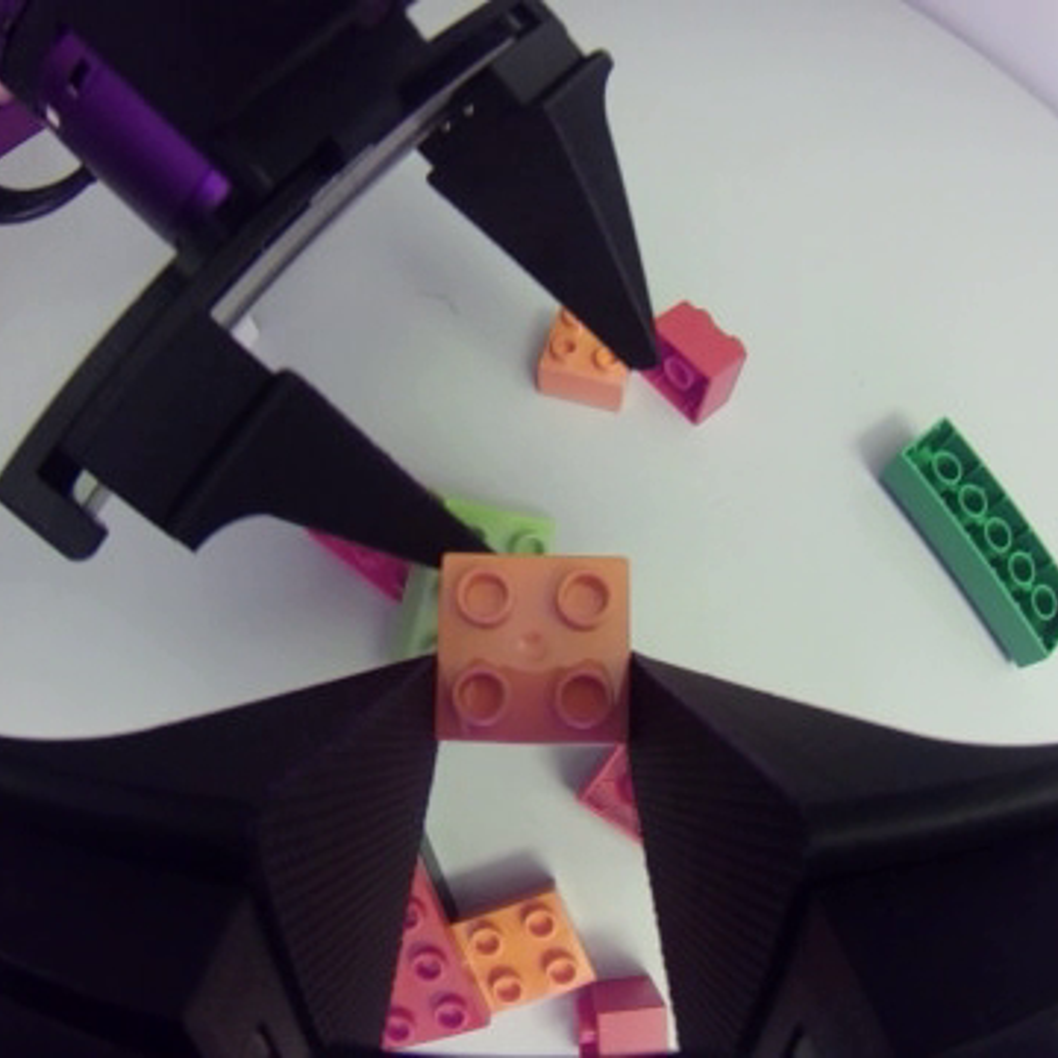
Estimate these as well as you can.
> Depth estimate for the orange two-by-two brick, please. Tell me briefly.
About 0.11m.
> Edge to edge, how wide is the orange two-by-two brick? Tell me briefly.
Somewhere near 0.03m.
